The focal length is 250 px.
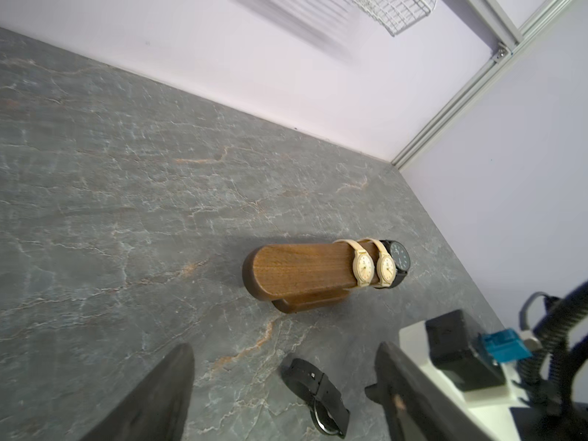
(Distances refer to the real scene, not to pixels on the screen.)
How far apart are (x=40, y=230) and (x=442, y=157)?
92.9 centimetres

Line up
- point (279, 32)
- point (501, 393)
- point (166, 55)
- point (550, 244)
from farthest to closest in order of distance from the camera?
point (550, 244)
point (279, 32)
point (166, 55)
point (501, 393)

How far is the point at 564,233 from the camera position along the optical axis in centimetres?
57.5

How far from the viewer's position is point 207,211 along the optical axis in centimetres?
33.4

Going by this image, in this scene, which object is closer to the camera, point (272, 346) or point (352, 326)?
point (272, 346)

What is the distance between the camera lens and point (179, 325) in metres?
0.24

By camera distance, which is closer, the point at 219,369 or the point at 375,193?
the point at 219,369

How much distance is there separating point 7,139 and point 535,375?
0.48 metres

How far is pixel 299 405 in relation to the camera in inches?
10.15

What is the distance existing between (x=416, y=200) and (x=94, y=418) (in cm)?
81.3

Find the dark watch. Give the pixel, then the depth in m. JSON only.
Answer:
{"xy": [400, 259], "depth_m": 0.347}

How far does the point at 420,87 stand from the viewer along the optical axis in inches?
27.60

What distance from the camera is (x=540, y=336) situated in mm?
136

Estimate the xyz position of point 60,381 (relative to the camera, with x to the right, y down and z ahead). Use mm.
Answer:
(-174, 112, 175)

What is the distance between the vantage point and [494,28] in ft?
1.97

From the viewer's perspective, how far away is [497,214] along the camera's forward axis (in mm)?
670

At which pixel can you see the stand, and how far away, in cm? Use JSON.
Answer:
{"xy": [298, 266], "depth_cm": 25.1}

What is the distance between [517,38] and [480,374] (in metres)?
0.84

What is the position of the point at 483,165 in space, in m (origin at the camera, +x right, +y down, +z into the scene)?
(0.518, -0.142, 0.709)
